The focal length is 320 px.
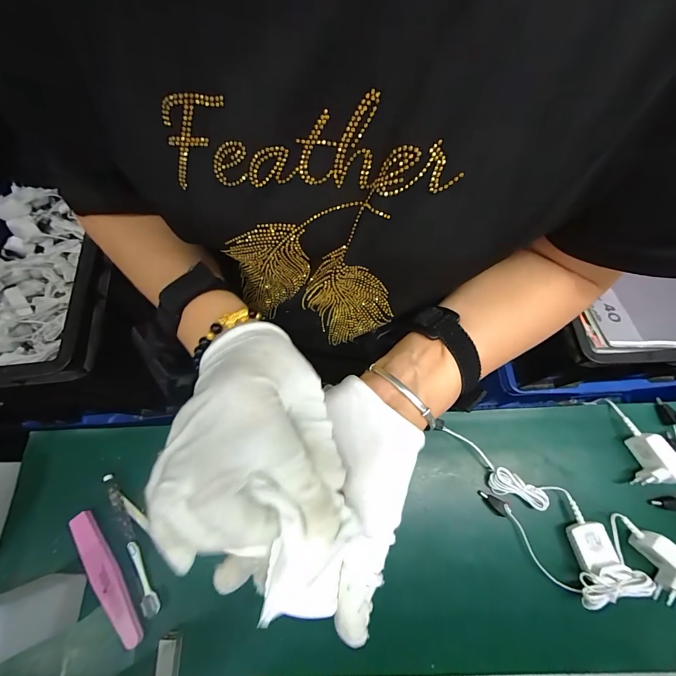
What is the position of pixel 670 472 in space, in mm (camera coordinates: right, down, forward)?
(416, 168, 402)

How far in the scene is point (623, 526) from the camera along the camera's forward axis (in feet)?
1.317

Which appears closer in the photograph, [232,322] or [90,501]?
[232,322]

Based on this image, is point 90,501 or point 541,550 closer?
point 541,550

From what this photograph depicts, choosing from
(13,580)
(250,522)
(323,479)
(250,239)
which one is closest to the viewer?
(250,522)

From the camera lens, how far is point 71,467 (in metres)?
0.470

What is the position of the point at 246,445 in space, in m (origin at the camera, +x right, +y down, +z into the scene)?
(-0.046, 0.054, 0.162)

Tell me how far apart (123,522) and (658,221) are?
618 mm

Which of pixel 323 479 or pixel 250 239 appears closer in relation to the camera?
pixel 323 479

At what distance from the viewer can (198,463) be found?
0.520ft

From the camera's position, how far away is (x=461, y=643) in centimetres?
38.4

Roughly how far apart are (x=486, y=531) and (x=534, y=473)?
0.329 feet

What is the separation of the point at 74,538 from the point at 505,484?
57.9 cm

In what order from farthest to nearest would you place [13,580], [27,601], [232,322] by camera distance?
[13,580]
[27,601]
[232,322]

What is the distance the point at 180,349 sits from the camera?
25.5cm

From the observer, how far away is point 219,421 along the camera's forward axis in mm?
165

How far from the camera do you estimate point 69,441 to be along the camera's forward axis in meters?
0.486

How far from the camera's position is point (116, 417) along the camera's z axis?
0.690 metres

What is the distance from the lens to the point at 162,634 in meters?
0.401

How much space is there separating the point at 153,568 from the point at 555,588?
0.510 meters

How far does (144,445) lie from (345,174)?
0.528 m

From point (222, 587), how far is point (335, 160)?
27.0 cm

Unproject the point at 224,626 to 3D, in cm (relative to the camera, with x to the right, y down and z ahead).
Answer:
(-15.0, 38.1, 42.4)
